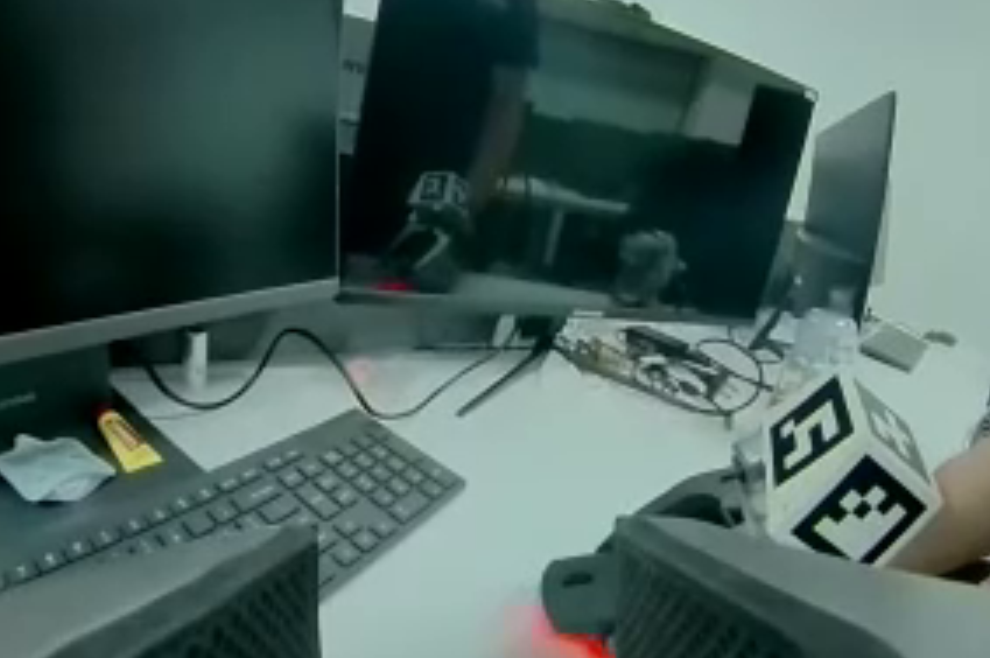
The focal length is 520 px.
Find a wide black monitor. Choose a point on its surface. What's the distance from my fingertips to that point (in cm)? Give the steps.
Where the fingertips would meet: at (511, 508), depth: about 11.0 cm
Wide black monitor: at (557, 155), depth: about 57.4 cm
Ahead = object depth - fingertip depth = 57.4 - 11.0 = 46.4 cm
Right of the fingertips: about 8.3 cm
Down from the fingertips: about -17.7 cm
Straight-line distance = sqrt(ahead^2 + right^2 + down^2) = sqrt(46.4^2 + 8.3^2 + (-17.7)^2) = 50.4 cm
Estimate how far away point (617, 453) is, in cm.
53.8
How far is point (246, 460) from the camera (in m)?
0.377
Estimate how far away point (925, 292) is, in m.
2.017
